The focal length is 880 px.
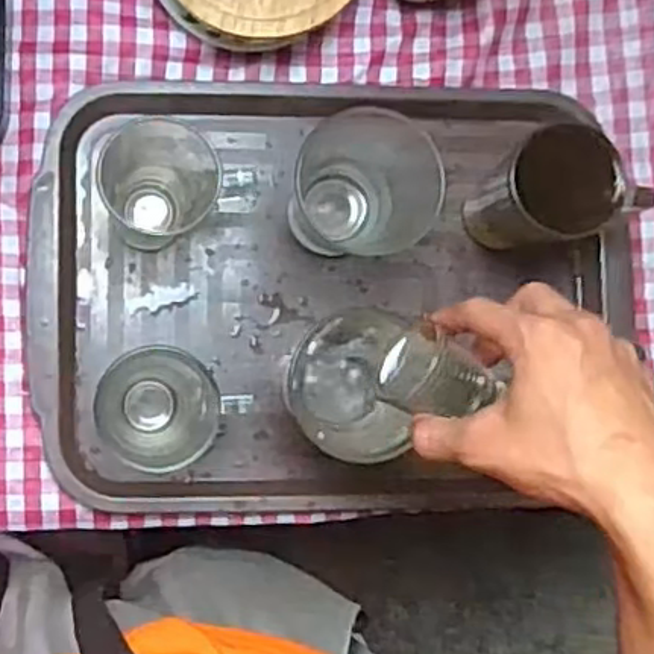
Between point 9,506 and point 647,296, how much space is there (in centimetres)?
49.3

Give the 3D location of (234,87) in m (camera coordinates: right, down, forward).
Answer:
(-0.069, -0.176, 0.644)

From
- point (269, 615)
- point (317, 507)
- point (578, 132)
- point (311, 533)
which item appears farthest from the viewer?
point (311, 533)

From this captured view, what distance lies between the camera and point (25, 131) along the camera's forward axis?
0.60m

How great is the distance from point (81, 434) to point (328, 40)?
1.114 ft

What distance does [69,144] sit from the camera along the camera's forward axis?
0.60 meters

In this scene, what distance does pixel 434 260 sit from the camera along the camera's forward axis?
2.199ft

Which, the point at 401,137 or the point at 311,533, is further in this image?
the point at 311,533

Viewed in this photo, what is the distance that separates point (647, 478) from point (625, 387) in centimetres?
4.3

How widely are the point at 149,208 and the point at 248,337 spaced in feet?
0.38

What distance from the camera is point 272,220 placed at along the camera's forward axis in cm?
64.5

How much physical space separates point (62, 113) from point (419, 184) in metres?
0.26

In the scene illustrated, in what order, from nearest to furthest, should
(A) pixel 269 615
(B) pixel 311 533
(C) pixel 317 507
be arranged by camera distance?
(A) pixel 269 615, (C) pixel 317 507, (B) pixel 311 533

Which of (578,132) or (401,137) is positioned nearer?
(578,132)

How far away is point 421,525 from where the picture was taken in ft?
4.37

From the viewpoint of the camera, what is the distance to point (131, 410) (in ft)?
1.96

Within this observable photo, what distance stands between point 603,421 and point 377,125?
30.7 centimetres

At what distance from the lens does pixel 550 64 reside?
27.35 inches

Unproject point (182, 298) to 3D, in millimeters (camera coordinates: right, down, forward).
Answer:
(-104, -21, 622)

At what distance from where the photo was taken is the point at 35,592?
58.3cm

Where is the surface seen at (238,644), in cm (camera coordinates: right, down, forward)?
(-4.8, 16.9, 46.6)

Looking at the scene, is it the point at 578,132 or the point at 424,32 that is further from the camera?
the point at 424,32

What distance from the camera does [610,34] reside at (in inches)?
27.60
